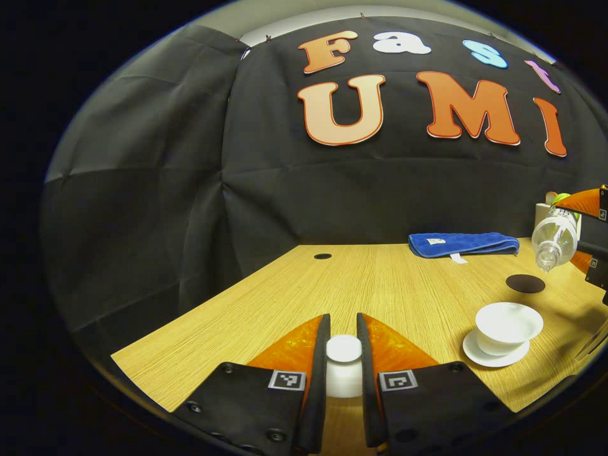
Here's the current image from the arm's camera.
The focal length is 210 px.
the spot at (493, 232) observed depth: 0.461m.
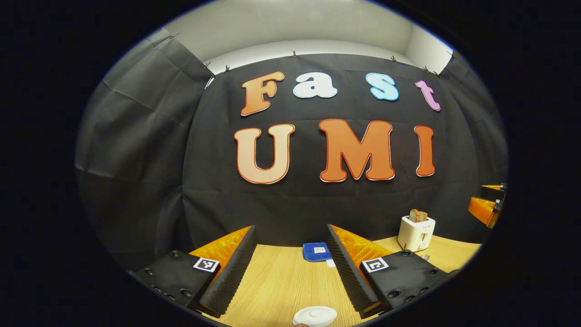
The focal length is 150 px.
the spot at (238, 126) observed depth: 0.690m.
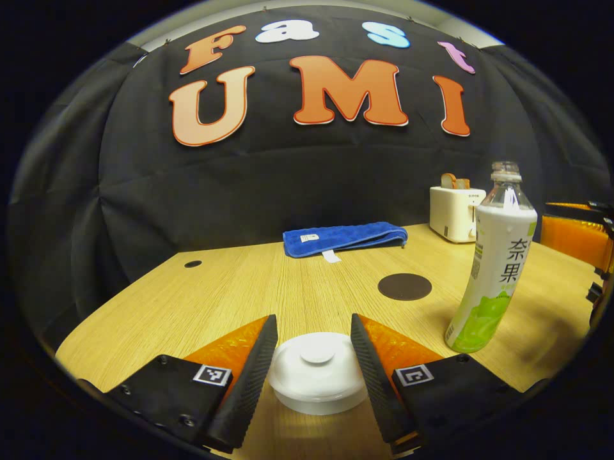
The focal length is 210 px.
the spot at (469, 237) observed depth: 0.417m.
